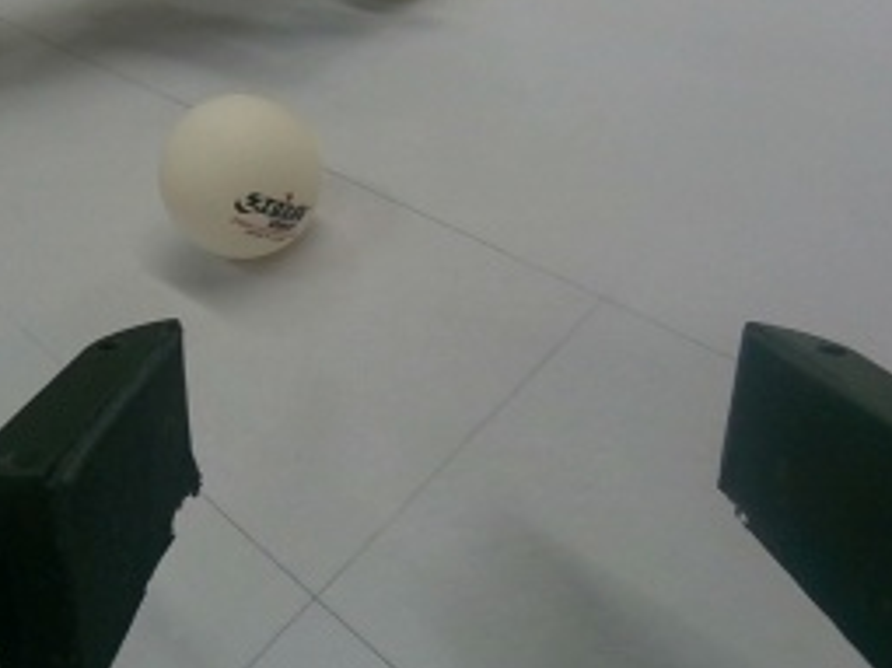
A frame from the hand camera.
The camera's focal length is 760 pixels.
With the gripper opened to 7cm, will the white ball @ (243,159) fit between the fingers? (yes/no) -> Yes
